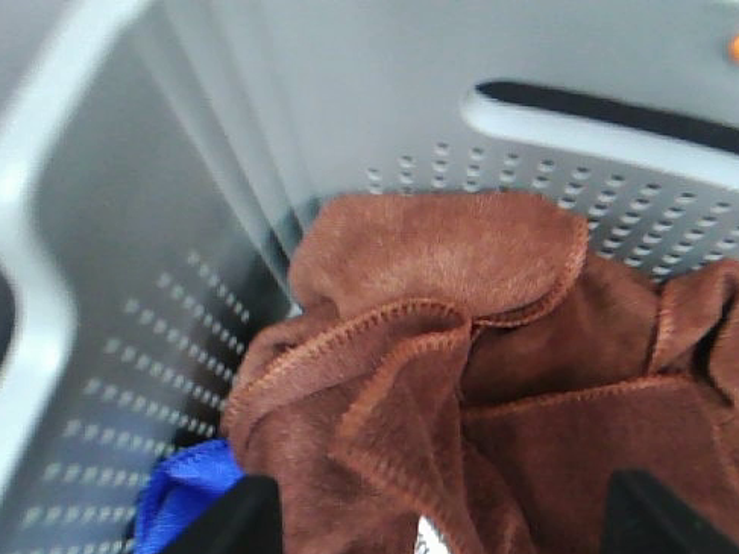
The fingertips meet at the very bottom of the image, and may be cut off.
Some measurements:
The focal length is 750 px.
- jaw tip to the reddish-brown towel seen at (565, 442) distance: 5 in
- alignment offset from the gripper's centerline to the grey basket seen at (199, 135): left: 2 in, up: 2 in
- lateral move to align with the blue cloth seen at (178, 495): left: 3 in
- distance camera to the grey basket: 7 in
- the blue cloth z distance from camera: 9 in
